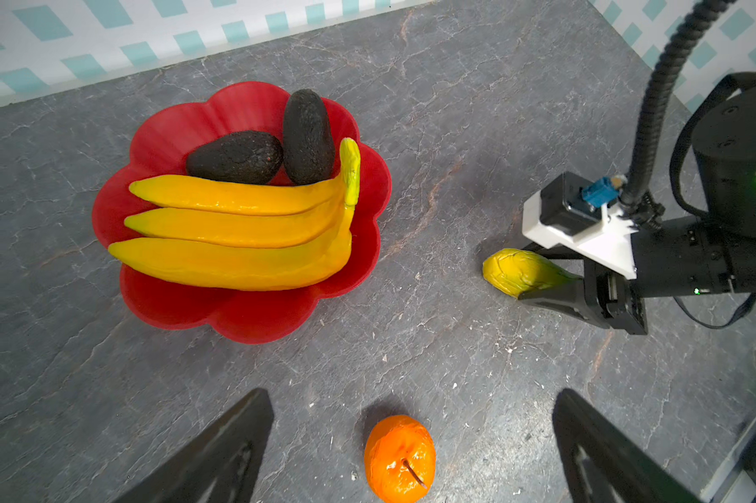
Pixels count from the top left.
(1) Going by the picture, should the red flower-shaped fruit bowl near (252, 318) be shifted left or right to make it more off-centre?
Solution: left
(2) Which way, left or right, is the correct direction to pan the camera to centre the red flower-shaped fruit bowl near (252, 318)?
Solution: left
